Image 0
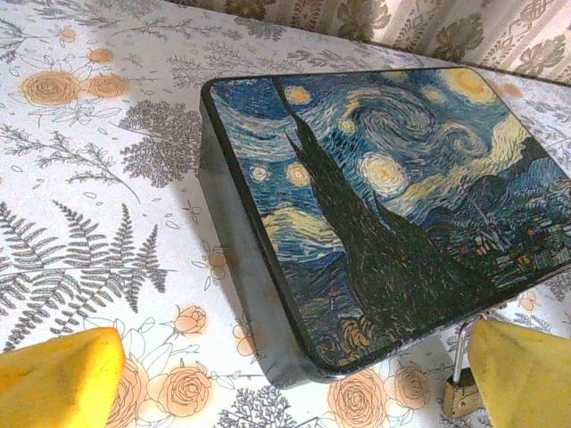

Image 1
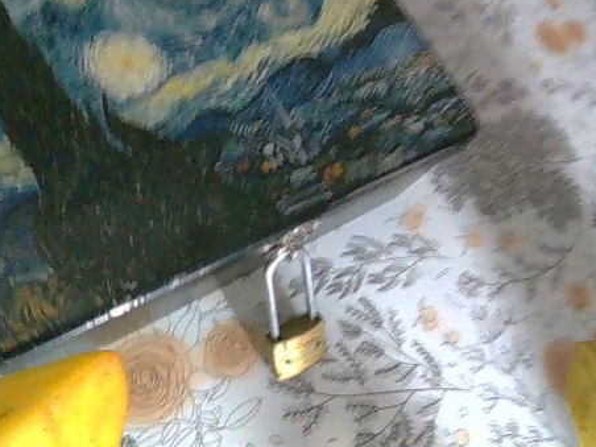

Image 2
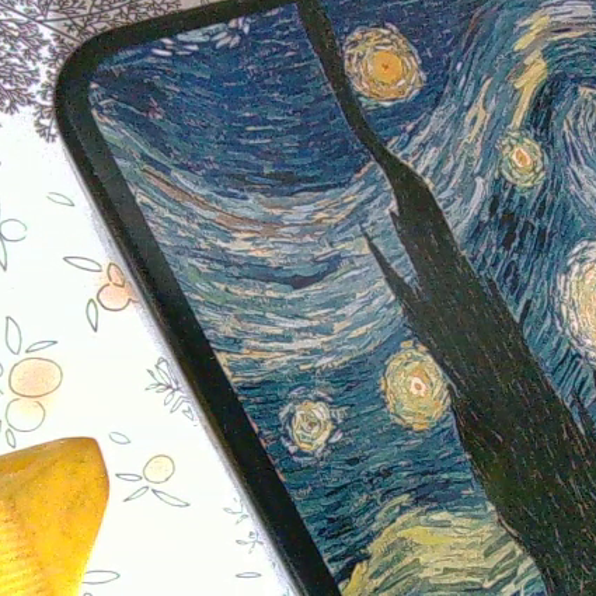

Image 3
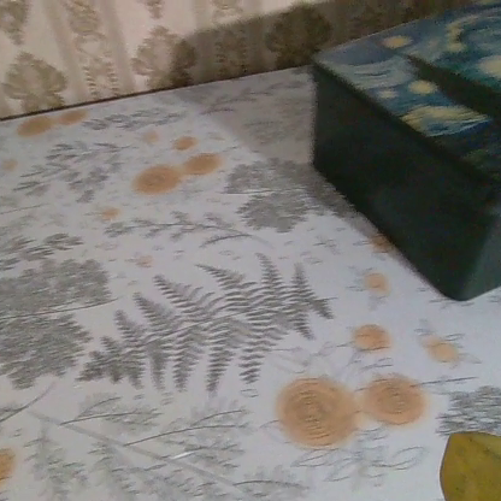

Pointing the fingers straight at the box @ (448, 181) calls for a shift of 13 centimetres to the right and 2 centimetres up.
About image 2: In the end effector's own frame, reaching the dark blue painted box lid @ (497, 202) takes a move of 3 centimetres to the right, 3 centimetres up and 4 centimetres forward.
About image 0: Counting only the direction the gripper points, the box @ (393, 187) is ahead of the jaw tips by 12 centimetres.
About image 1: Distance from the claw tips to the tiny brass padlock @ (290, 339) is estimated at 16 centimetres.
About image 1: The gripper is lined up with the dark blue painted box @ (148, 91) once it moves 8 centimetres to the left and 2 centimetres up.
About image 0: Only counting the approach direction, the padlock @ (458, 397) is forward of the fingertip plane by 8 centimetres.
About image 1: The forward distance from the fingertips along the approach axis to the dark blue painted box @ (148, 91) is 13 centimetres.
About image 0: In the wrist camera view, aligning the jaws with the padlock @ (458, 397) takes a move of 10 centimetres to the right and 13 centimetres down.
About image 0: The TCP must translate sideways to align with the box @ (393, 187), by 6 centimetres to the right.
